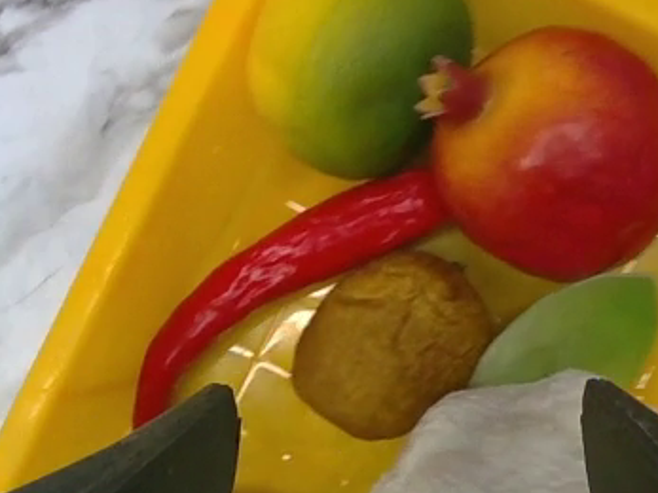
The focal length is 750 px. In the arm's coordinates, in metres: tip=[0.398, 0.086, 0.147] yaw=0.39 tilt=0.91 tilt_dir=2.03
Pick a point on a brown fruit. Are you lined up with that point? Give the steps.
Brown fruit: pixel (397, 336)
Where the gripper would land if lowered vertically: (441, 374)
Gap right in the picture ≈ -0.013 m
Gap up in the picture ≈ 0.012 m
Picture right, in the arm's axes = (cos(yaw), sin(yaw)) = (cos(0.39), sin(0.39)) = (0.925, 0.380)
Picture up, in the arm's axes = (-sin(yaw), cos(yaw)) = (-0.380, 0.925)
Move = gap right × picture right + gap up × picture up = -0.013 × (0.925, 0.380) + 0.012 × (-0.380, 0.925) = (-0.017, 0.006) m
Goal = tip + move = (0.398, 0.086) + (-0.017, 0.006) = (0.381, 0.092) m
Length of the move = √((-0.017)² + 0.006²) = 0.018 m
Lined up (within 0.02 m)? 0.018 < 0.02, so yes
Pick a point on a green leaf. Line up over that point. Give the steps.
Green leaf: pixel (594, 327)
Where the gripper would land if lowered vertically: (441, 374)
Gap right in the picture ≈ 0.046 m
Gap up in the picture ≈ 0.014 m
Picture right, in the arm's axes = (cos(yaw), sin(yaw)) = (cos(0.39), sin(0.39)) = (0.925, 0.380)
Picture up, in the arm's axes = (-sin(yaw), cos(yaw)) = (-0.380, 0.925)
Move = gap right × picture right + gap up × picture up = 0.046 × (0.925, 0.380) + 0.014 × (-0.380, 0.925) = (0.037, 0.030) m
Goal = tip + move = (0.398, 0.086) + (0.037, 0.030) = (0.435, 0.116) m
Length of the move = √(0.037² + 0.030²) = 0.048 m
Lined up to begin with (within 0.02 m)? 0.048 ≥ 0.02, so no
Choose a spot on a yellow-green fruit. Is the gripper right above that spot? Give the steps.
Yellow-green fruit: pixel (363, 8)
Where the gripper would land if lowered vertically: (441, 374)
Gap right in the picture ≈ -0.017 m
Gap up in the picture ≈ 0.101 m
Picture right, in the arm's axes = (cos(yaw), sin(yaw)) = (cos(0.39), sin(0.39)) = (0.925, 0.380)
Picture up, in the arm's axes = (-sin(yaw), cos(yaw)) = (-0.380, 0.925)
Move = gap right × picture right + gap up × picture up = -0.017 × (0.925, 0.380) + 0.101 × (-0.380, 0.925) = (-0.054, 0.087) m
Goal = tip + move = (0.398, 0.086) + (-0.054, 0.087) = (0.344, 0.173) m
Length of the move = √((-0.054)² + 0.087²) = 0.102 m
Lined up (within 0.02 m)? 0.102 ≥ 0.02, so no
